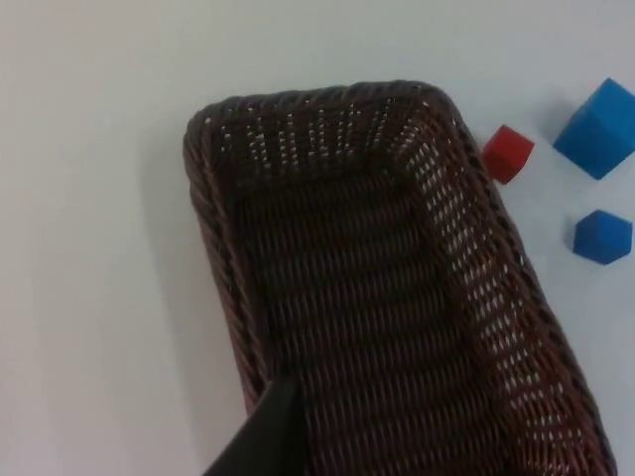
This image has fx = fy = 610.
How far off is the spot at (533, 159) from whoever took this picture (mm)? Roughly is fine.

515 millimetres.

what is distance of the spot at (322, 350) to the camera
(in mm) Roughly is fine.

390 millimetres.

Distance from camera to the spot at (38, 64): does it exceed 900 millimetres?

No.

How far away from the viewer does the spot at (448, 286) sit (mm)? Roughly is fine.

431 millimetres.

